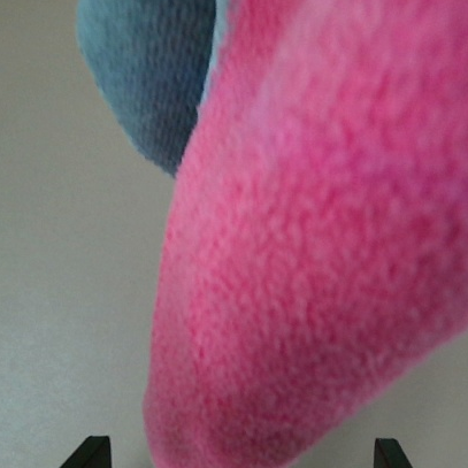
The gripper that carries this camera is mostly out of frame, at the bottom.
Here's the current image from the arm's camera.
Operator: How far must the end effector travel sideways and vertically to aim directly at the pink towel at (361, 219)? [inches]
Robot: 1.1 inches right and 3.2 inches up, then it's aligned.
